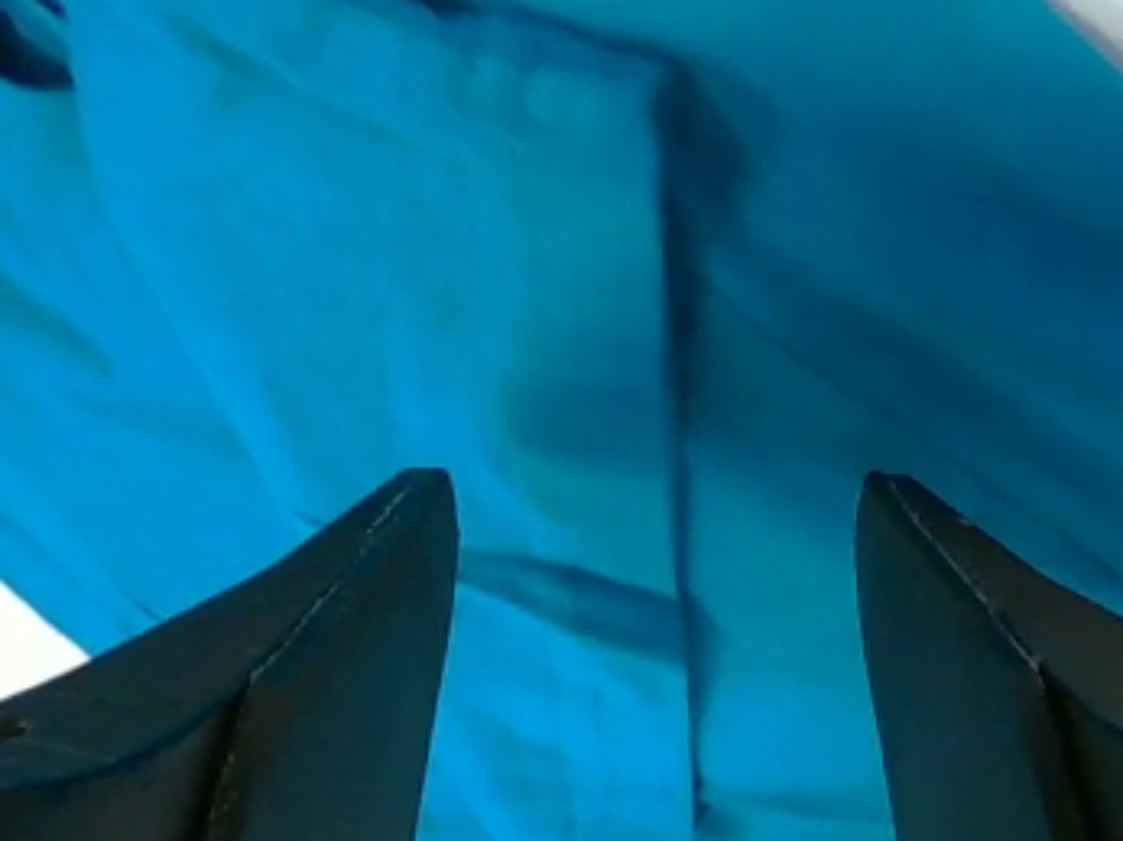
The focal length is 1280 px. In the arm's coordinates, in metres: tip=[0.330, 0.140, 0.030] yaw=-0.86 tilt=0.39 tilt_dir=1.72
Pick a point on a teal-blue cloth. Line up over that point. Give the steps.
Teal-blue cloth: at (738, 235)
Going straight down, the gripper lands at: (692, 414)
Error right in the picture: about 0.005 m
Error up in the picture: about 0.025 m
Picture right, in the arm's axes = (cos(yaw), sin(yaw)) = (cos(-0.86), sin(-0.86)) = (0.652, -0.758)
Picture up, in the arm's axes = (-sin(yaw), cos(yaw)) = (0.758, 0.652)
Move = error right * picture right + error up * picture up = 0.005 * (0.652, -0.758) + 0.025 * (0.758, 0.652) = (0.022, 0.013) m
Target = tip + move = (0.330, 0.140) + (0.022, 0.013) = (0.352, 0.153) m
Length of the move = sqrt(0.022^2 + 0.013^2) = 0.026 m
Already lined up (within 0.02 m)? 0.026 >= 0.02, so no
